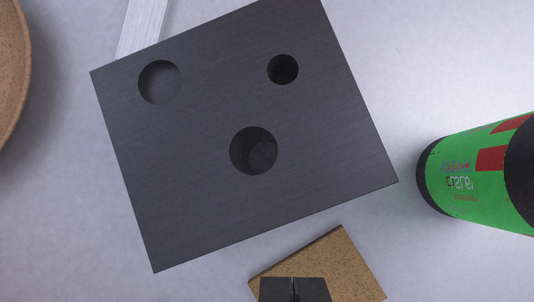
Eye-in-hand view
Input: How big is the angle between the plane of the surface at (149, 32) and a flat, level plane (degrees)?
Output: 0 degrees.
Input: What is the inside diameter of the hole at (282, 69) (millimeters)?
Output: 16 millimetres.
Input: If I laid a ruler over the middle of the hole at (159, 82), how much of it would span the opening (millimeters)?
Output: 25 millimetres.
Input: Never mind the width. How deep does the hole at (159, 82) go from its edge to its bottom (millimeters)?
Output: 6 millimetres.
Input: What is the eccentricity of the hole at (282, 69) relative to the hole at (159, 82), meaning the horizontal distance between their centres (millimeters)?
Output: 65 millimetres.
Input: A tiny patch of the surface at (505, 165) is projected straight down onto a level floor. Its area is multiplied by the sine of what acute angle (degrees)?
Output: 1 degree.
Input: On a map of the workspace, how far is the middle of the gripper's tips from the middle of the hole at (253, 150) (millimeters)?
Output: 69 millimetres.
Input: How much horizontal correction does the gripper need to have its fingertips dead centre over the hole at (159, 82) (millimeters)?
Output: 124 millimetres.
